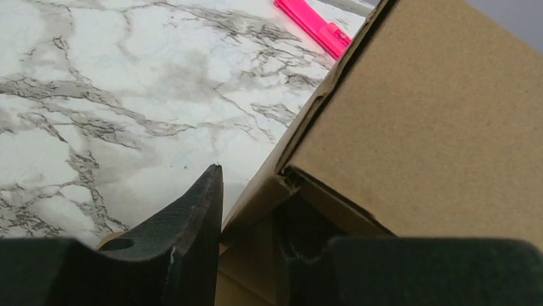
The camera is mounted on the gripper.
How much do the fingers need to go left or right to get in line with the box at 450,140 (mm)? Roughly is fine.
right: 45
